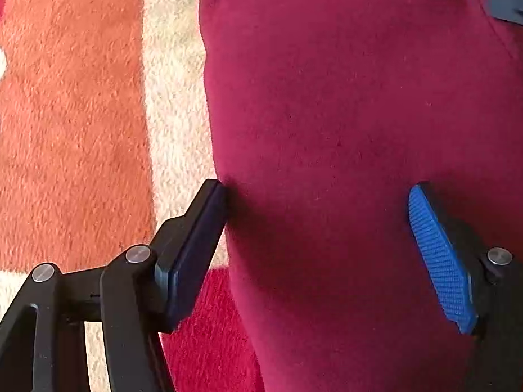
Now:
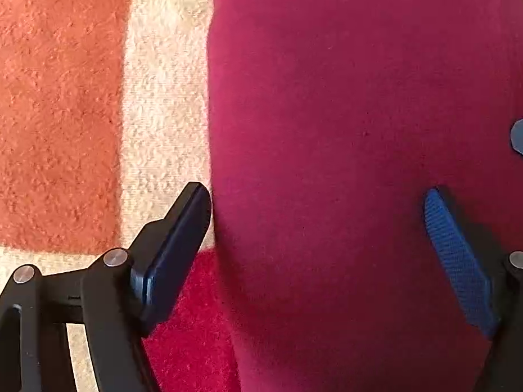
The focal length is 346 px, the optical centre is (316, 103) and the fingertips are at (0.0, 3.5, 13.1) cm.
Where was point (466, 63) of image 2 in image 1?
[444, 56]
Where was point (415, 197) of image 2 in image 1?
[401, 198]
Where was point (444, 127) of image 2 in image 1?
[429, 123]
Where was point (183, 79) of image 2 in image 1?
[197, 122]
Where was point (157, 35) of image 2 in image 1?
[169, 90]
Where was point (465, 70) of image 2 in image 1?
[444, 63]
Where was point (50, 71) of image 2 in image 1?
[88, 134]
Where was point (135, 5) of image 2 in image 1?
[147, 68]
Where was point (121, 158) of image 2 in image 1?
[154, 196]
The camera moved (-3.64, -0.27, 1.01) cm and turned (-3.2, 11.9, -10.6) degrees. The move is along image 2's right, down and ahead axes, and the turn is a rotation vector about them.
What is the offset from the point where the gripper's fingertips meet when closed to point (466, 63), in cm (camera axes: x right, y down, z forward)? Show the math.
Match in image 1: (444, 56)
Lens distortion: noticeable, but triangulation still works here
With the camera's turn undone = (444, 56) rotated by (3.2, -11.9, 10.6) degrees = (376, 56)
Shift in x = 376 - 466 = -90 px
Pixels from centre = 376 - 316 = 60 px
Depth = (focal length * move right - pixels from centre * move ahead) / shift = (346 * (-3.64) - 60 * 1.01) / (-90) = (-1259.44 - 60.6) / (-90) = -1320.04 / (-90) = 14.7 cm
Right of the camera: about 6.8 cm
Down from the camera: about -1.8 cm
From the fingertips = (right, down, depth) - fingertips = (6.8, -1.8, 14.7) - (0.0, 3.5, 13.1) = (6.8, -5.3, 1.6) cm
Is that point where the fingertips would close? no
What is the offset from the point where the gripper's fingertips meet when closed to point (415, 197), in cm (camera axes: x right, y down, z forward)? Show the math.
Match in image 1: (401, 198)
Lens distortion: small
With the camera's turn undone = (401, 198) rotated by (3.2, -11.9, 10.6) degrees = (311, 183)
Shift in x = 311 - 415 = -104 px
Pixels from centre = 311 - 316 = -5 px
Depth = (focal length * move right - pixels from centre * move ahead) / shift = (346 * (-3.64) - (-5) * 1.01) / (-104) = (-1259.44 - (-5.05)) / (-104) = -1254.39 / (-104) = 12.1 cm
Right of the camera: about 3.6 cm
Down from the camera: about 3.4 cm
From the fingertips = (right, down, depth) - fingertips = (3.6, 3.4, 12.1) - (0.0, 3.5, 13.1) = (3.6, -0.1, -1.0) cm
Is that point where the fingertips would close? maybe
